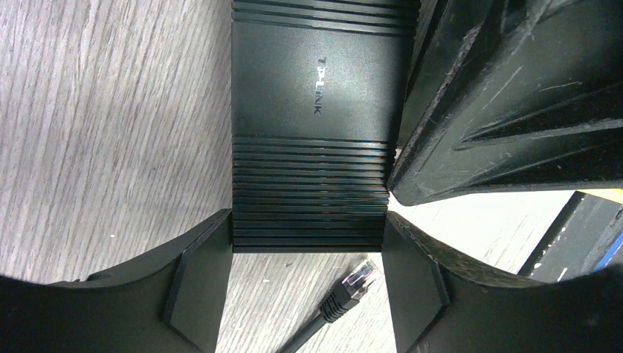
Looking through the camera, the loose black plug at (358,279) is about 17.9 centimeters away.
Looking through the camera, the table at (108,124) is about 13.0 centimeters away.
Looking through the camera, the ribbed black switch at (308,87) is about 11.5 centimeters away.
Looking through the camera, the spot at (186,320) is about 9.0 centimeters away.
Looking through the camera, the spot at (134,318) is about 6.3 centimeters away.
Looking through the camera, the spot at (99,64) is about 12.2 centimeters away.
